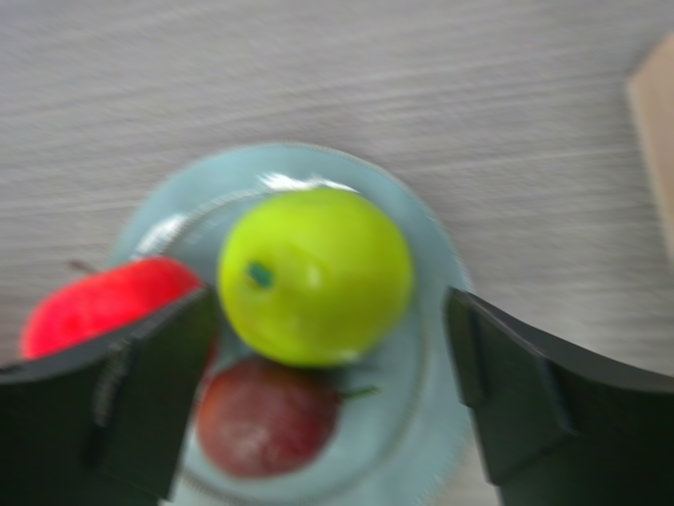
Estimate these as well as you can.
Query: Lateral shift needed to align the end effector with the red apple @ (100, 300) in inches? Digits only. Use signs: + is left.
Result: +3.6
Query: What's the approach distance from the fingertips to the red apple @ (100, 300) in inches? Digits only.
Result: 0.3
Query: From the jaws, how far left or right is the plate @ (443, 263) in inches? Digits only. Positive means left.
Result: -2.1
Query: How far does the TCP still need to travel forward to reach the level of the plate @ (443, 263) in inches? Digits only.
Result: 1.7
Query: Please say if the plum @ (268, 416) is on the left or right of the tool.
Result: left
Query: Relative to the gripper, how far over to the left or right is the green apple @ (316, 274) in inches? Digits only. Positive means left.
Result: +0.2
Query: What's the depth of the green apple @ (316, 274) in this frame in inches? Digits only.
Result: 5.8
